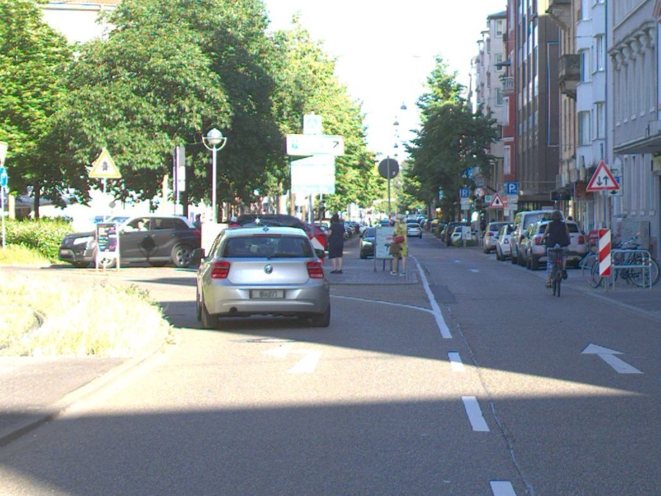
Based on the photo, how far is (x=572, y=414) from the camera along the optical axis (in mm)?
17069

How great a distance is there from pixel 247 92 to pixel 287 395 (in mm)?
54573

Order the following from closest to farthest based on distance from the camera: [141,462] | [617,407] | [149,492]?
[149,492] < [141,462] < [617,407]

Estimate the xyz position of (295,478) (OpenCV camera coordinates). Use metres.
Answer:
(-0.20, 1.33, 12.86)

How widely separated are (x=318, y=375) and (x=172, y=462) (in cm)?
742

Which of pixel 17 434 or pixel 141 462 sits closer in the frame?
pixel 141 462

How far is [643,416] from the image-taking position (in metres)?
17.1

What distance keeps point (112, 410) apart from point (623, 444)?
14.7 feet

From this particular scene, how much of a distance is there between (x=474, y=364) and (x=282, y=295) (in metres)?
7.63

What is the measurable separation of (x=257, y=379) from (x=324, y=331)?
27.0 feet

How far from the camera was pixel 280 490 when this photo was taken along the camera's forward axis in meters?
12.2

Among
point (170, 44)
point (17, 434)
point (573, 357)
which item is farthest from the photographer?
point (170, 44)

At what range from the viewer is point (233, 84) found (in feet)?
240

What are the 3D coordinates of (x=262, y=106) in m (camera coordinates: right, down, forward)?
(-2.37, -4.91, 77.30)

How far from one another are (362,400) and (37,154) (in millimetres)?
63577

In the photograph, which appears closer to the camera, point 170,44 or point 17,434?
point 17,434

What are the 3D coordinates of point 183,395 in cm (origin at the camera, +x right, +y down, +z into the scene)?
(-124, 124, 1875)

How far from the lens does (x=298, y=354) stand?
24.2 m

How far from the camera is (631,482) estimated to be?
12844mm

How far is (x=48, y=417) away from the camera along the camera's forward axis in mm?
16534

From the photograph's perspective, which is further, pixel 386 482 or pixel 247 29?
pixel 247 29

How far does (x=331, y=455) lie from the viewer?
14.1 metres

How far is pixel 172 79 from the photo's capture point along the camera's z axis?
74302mm
